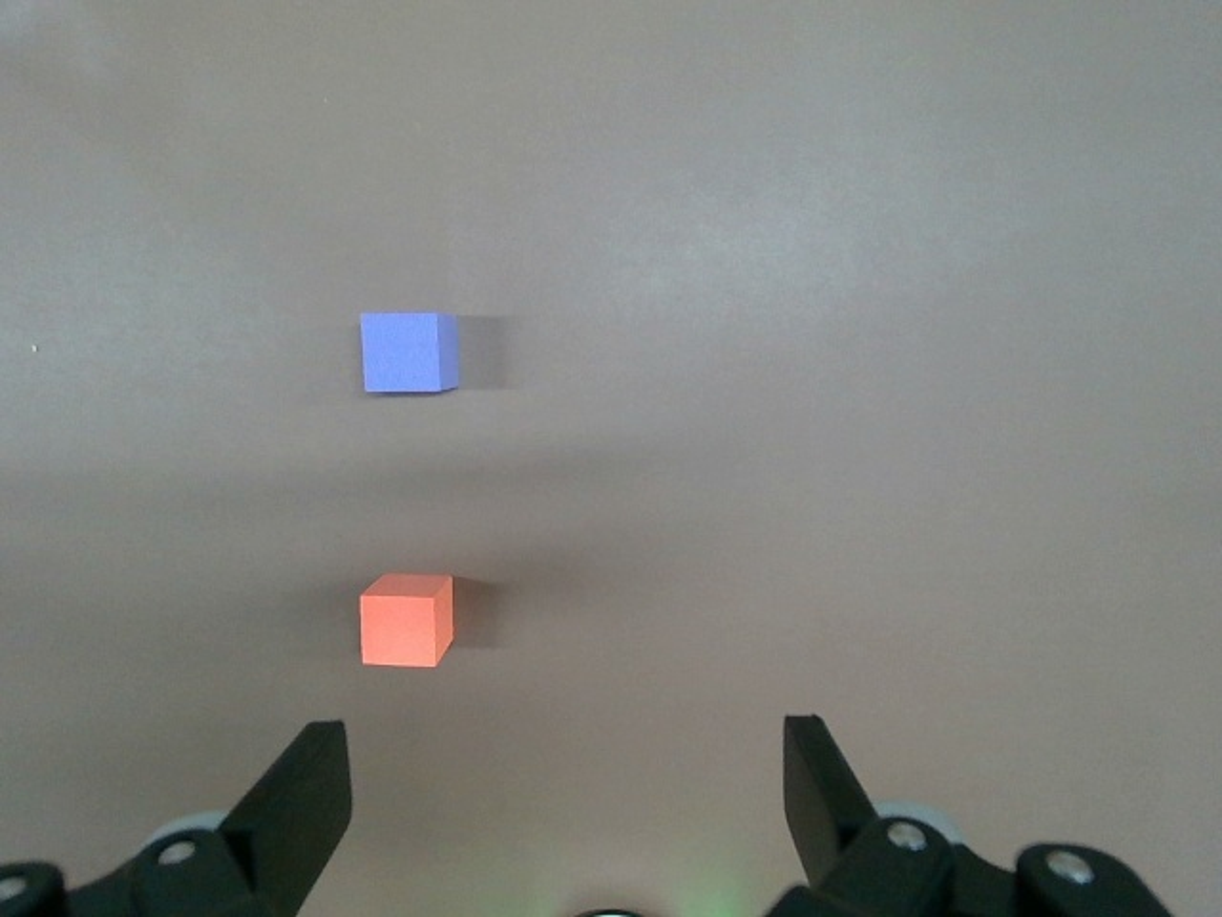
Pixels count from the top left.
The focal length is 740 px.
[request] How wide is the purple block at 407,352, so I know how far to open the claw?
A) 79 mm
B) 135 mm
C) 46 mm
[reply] A)
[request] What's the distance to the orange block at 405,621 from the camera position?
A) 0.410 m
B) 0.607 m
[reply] B)
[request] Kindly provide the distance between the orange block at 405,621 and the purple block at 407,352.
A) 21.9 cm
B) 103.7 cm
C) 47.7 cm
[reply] A)
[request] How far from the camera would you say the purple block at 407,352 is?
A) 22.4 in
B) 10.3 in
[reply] A)
